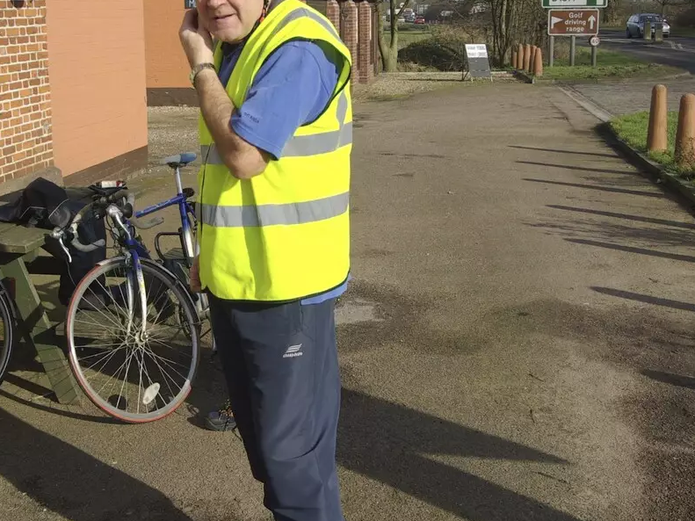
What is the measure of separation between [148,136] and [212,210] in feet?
51.1

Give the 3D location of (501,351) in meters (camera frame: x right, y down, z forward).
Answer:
(0.84, 0.50, 6.19)

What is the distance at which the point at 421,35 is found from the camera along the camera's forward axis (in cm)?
5519

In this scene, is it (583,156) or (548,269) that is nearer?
(548,269)

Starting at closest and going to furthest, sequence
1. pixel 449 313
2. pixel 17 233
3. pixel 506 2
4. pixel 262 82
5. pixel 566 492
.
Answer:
pixel 262 82 < pixel 566 492 < pixel 17 233 < pixel 449 313 < pixel 506 2

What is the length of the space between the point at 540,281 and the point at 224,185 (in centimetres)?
508

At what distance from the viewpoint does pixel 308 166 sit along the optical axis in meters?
2.94

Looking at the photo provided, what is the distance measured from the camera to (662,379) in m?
5.75

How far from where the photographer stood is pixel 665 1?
76841mm

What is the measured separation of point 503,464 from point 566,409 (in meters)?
0.78

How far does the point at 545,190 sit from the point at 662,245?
9.36 feet

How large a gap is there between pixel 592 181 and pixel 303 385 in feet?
32.5

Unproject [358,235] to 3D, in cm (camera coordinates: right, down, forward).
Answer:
(8, -21, 948)

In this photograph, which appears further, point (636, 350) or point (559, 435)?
point (636, 350)

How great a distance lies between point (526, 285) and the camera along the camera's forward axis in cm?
763

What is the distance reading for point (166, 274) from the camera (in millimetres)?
5243

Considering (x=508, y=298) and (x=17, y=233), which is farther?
(x=508, y=298)

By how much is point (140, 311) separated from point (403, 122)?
1511 centimetres

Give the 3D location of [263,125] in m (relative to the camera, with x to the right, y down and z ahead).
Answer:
(-0.21, -0.34, 2.77)

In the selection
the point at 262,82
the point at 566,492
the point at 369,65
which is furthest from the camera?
the point at 369,65

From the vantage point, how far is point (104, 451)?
4807mm

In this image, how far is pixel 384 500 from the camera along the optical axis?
4.29 m

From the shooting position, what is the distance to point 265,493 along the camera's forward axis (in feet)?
10.5
